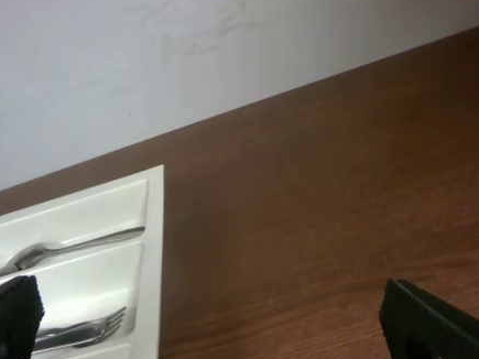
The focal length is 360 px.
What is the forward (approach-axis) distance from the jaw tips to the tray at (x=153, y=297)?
4.9 inches
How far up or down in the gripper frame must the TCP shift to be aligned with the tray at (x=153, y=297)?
Down by 5.0 inches
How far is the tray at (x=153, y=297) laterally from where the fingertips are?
Left by 1.6 inches
